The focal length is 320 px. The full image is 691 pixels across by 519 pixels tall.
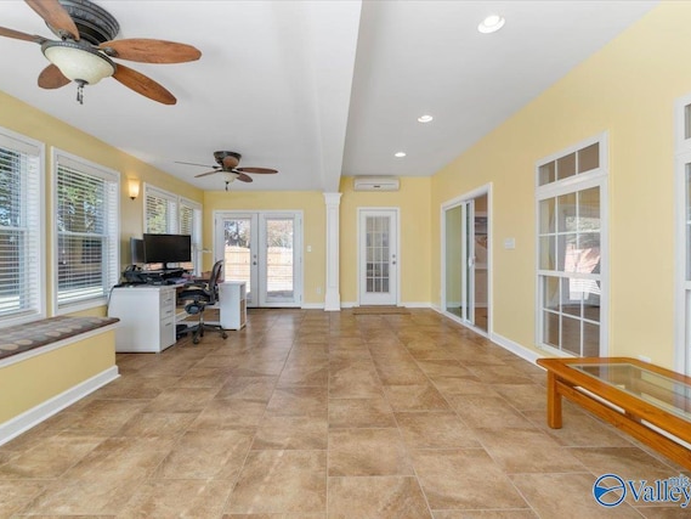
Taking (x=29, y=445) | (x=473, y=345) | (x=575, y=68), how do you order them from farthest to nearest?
(x=473, y=345)
(x=575, y=68)
(x=29, y=445)

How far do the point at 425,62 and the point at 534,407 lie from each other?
272 centimetres

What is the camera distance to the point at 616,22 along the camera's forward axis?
215 cm

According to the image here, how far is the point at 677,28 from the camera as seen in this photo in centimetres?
193

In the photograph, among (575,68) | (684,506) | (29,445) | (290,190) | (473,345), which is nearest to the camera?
(684,506)

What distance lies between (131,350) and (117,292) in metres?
0.72

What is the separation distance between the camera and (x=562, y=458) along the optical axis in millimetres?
1813

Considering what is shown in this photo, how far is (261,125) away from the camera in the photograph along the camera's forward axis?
3373mm

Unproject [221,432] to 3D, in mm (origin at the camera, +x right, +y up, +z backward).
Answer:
(-808, -1116, -2004)

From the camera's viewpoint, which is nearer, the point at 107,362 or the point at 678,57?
the point at 678,57

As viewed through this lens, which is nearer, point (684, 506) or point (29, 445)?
point (684, 506)

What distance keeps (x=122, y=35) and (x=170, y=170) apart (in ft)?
11.2

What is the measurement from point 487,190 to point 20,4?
4445mm

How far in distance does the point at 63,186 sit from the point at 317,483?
3.76 m

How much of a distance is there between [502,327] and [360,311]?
106 inches

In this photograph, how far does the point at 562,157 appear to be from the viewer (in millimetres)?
2900

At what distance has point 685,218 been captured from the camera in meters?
1.93

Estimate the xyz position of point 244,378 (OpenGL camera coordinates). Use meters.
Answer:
(-0.94, -1.10, -2.88)

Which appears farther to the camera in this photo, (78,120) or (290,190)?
(290,190)

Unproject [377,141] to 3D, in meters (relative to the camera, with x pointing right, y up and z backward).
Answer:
(0.41, 1.58, -4.25)

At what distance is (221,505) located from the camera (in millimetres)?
1426

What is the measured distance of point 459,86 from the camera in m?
2.85

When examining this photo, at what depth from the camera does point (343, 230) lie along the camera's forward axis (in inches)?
256
